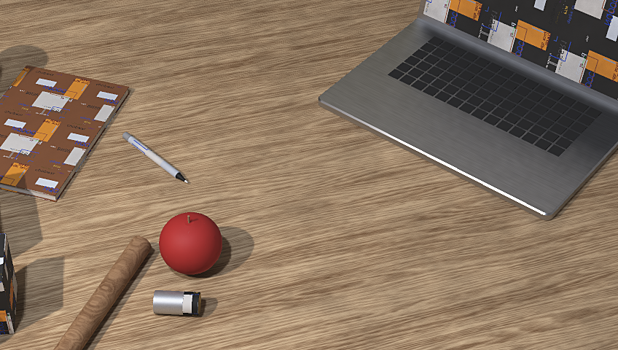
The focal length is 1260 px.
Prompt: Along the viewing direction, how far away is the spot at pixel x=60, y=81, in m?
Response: 1.68

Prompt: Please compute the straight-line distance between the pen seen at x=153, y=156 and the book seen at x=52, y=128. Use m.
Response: 0.14

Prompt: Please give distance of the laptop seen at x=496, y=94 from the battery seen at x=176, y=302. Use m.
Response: 0.55

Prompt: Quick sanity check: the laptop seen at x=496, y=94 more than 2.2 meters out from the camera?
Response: no

